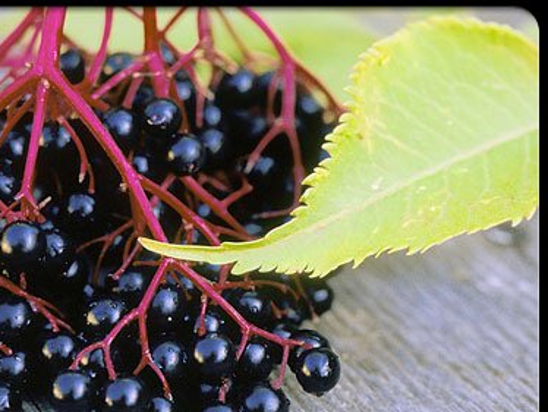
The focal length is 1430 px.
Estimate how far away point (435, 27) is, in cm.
16.7
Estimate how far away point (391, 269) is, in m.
0.214
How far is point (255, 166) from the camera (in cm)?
18.6
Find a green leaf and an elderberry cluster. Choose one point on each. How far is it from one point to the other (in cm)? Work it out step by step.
Green leaf: at (413, 153), depth ≈ 16.3 cm
Elderberry cluster: at (79, 264), depth ≈ 17.2 cm
Gap across the image ≈ 4.1 cm
Depth gap = 17.2 − 16.3 = 0.9 cm
Total distance = √(gap across the image² + depth gap²) = √(4.1² + 0.9²) = 4.2 cm
